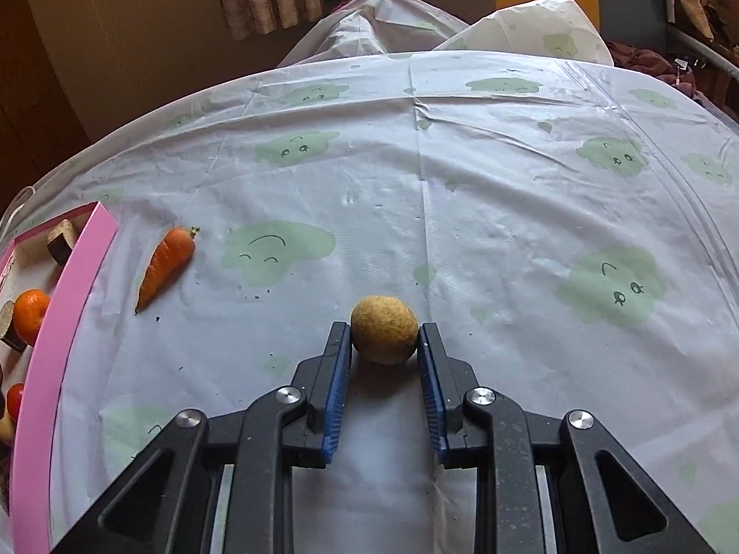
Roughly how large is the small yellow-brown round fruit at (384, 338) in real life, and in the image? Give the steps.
Real span ≈ 2.5 cm
Endpoints: (384, 296), (384, 365)
Span in pixels = 365 - 296 = 69 px
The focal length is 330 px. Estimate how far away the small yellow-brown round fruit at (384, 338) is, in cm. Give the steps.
Depth = focal length × real span / span in pixels = 330 × 2.5 / 69 = 12.0 cm
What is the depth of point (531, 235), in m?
0.154
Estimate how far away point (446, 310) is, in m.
0.135
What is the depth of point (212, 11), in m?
0.831
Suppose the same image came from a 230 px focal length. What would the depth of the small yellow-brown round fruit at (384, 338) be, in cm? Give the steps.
Depth = focal length × real span / span in pixels = 230 × 2.5 / 69 = 8.3 cm
